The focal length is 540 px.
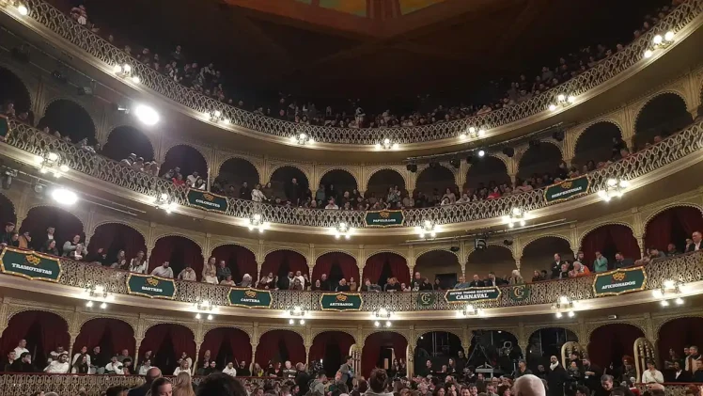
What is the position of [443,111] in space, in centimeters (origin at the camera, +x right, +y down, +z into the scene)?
(402, -379, 2352)

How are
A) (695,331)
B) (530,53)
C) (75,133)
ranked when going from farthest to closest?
(530,53)
(75,133)
(695,331)

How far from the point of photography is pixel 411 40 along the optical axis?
70.6 feet

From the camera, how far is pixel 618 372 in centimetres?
1495

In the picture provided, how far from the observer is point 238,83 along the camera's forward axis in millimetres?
25062

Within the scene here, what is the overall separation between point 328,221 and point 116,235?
7.67m

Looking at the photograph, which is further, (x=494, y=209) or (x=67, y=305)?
(x=494, y=209)

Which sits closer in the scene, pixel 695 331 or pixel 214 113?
pixel 695 331

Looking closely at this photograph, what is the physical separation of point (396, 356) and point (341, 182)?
8.13 metres

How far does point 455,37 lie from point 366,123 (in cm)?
562

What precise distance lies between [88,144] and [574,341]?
58.1 feet

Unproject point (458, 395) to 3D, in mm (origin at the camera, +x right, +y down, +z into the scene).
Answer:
(2182, 4038, 10969)

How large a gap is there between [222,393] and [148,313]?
56.6ft

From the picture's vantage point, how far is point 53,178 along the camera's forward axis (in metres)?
15.6

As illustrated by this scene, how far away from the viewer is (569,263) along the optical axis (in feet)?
60.0

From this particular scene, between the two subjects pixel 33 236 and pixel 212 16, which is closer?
pixel 33 236

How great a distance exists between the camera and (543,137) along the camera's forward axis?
790 inches

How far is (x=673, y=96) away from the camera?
1692cm

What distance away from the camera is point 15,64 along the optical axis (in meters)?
16.2

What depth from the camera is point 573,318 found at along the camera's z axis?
18141mm

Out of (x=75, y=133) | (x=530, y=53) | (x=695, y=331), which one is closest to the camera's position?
(x=695, y=331)

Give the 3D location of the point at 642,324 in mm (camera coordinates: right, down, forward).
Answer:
(8918, 3890, 16438)

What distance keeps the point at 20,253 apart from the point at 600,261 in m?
16.2
